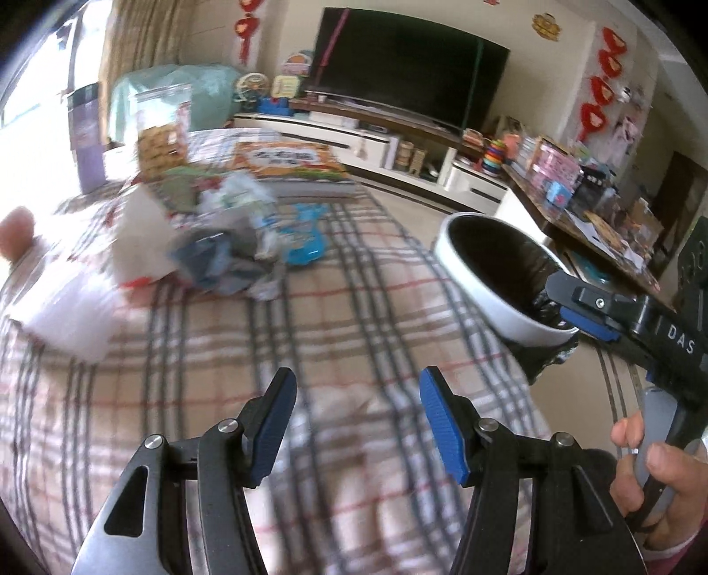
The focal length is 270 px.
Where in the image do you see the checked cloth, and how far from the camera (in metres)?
(345, 318), 0.201 metres

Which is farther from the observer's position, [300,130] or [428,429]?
[300,130]

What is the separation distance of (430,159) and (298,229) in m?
1.698

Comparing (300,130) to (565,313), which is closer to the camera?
(565,313)

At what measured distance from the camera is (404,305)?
21.8 cm

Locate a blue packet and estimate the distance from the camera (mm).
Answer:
(305, 241), 218 mm

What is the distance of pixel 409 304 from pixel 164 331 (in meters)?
0.189

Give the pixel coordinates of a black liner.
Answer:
(491, 283)

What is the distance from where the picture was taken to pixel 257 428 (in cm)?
7.2

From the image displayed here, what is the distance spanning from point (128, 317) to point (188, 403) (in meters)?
0.090

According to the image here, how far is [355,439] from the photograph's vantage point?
140 mm

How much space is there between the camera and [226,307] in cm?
18.1

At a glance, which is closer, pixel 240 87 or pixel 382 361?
pixel 382 361

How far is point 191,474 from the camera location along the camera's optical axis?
0.194 ft

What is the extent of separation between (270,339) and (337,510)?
116mm

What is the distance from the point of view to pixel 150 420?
0.117 m

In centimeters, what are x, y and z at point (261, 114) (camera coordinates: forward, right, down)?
(147.4, -67.6, -131.2)

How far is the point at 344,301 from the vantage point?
0.208m

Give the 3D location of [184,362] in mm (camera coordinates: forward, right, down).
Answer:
(148, -113, 38)

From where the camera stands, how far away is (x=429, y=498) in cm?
12.3
